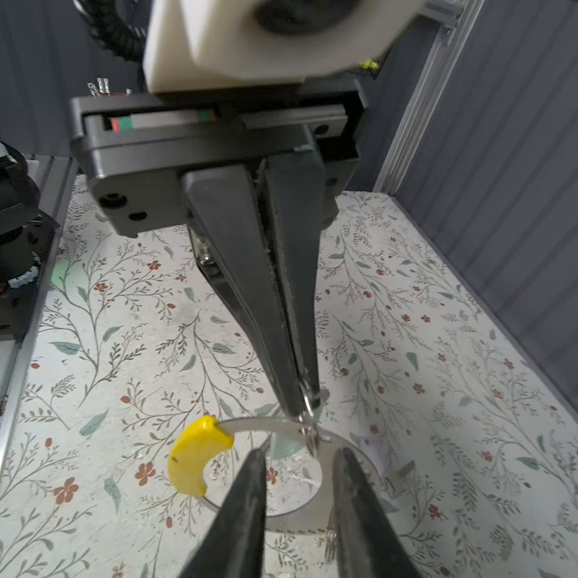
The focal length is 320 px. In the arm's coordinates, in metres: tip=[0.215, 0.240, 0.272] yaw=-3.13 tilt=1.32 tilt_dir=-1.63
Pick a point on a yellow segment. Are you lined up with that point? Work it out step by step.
Yellow segment: pixel (197, 455)
Going straight down, the gripper lands: below the image
Offset right in the image ≈ -0.031 m
Offset up in the image ≈ 0.020 m
Image right, in the arm's axes = (cos(yaw), sin(yaw)) = (cos(-3.13), sin(-3.13)) = (-1.000, -0.012)
Image up, in the arm's axes = (-sin(yaw), cos(yaw)) = (0.012, -1.000)
Move = offset right · image right + offset up · image up = -0.031 · (-1.000, -0.012) + 0.020 · (0.012, -1.000) = (0.031, -0.020) m
New position = tip + move = (0.215, 0.240) + (0.031, -0.020) = (0.246, 0.220) m
Distance to move = √(0.031² + (-0.020)²) = 0.037 m
Lined up (within 0.02 m)? 0.037 ≥ 0.02, so no
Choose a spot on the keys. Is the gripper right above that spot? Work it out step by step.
Keys: pixel (402, 472)
Going straight down, the gripper lands: below the image
Offset right in the image ≈ 0.193 m
Offset up in the image ≈ 0.104 m
Image right, in the arm's axes = (cos(yaw), sin(yaw)) = (cos(-3.13), sin(-3.13)) = (-1.000, -0.012)
Image up, in the arm's axes = (-sin(yaw), cos(yaw)) = (0.012, -1.000)
Move = offset right · image right + offset up · image up = 0.193 · (-1.000, -0.012) + 0.104 · (0.012, -1.000) = (-0.192, -0.106) m
New position = tip + move = (0.215, 0.240) + (-0.192, -0.106) = (0.023, 0.134) m
Distance to move = √((-0.192)² + (-0.106)²) = 0.219 m
Lined up (within 0.02 m)? 0.219 ≥ 0.02, so no
